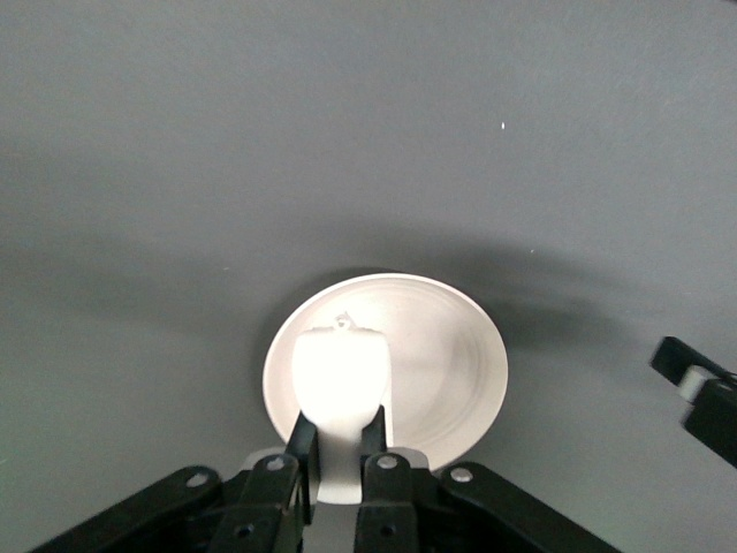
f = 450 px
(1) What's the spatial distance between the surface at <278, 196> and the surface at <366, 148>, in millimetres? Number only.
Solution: 75
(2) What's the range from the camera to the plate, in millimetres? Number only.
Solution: 384
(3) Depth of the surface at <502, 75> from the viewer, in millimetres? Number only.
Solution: 312
